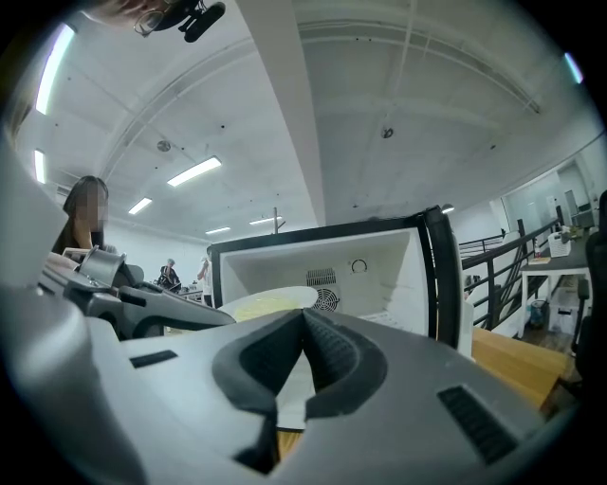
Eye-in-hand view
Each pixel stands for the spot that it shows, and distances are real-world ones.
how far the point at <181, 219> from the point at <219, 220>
168 cm
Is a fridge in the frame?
yes
